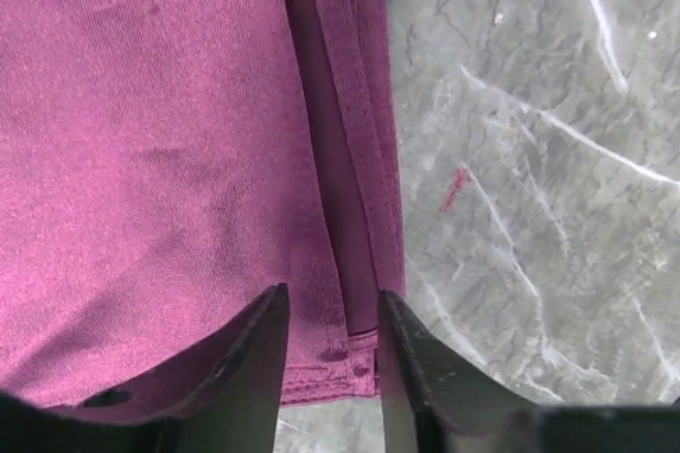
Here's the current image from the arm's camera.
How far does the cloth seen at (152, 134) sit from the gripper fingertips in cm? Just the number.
6.5
